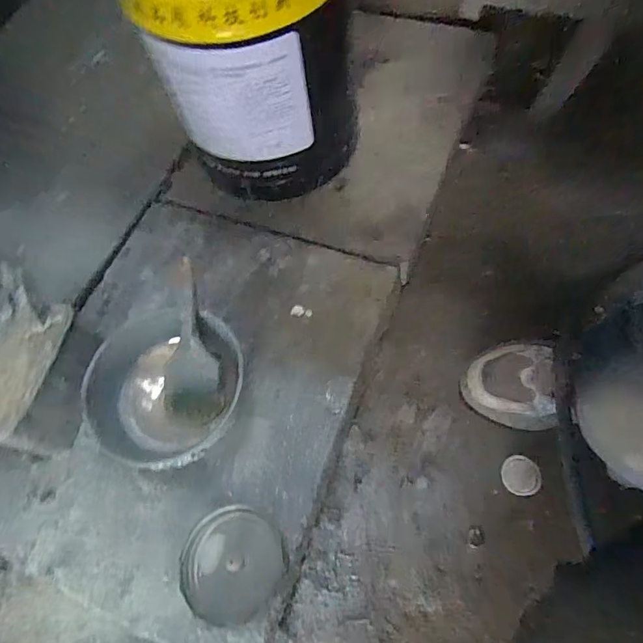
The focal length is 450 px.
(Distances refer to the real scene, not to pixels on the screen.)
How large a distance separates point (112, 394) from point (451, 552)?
42.6cm

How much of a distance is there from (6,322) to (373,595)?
50.7 cm

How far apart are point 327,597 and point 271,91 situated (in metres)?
0.567

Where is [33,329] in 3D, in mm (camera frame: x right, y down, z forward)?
(-312, 9, 493)

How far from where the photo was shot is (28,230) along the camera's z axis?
0.708 m

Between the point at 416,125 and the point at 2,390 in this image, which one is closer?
the point at 2,390

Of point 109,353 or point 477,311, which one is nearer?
point 109,353

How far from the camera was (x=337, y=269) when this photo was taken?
61.2cm

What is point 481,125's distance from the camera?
0.740 metres

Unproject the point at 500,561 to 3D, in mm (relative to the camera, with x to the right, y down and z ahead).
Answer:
(198, 266, 503)

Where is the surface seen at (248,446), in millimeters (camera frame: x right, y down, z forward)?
(-83, 142, 518)

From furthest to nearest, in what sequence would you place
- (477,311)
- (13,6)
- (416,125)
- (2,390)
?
1. (13,6)
2. (416,125)
3. (477,311)
4. (2,390)

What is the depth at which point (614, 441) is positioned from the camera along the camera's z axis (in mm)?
211

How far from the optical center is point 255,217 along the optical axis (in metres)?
0.659

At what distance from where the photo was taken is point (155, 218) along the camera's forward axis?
2.242 feet

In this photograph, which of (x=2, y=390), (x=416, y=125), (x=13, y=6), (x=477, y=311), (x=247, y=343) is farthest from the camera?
(x=13, y=6)

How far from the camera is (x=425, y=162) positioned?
2.326ft

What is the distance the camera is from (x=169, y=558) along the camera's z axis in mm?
469

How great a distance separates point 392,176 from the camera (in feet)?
2.278

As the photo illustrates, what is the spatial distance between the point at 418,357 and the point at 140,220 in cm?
45.8

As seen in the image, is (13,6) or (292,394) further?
(13,6)

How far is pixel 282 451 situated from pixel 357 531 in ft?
0.441

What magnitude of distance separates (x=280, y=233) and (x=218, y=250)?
0.298 feet
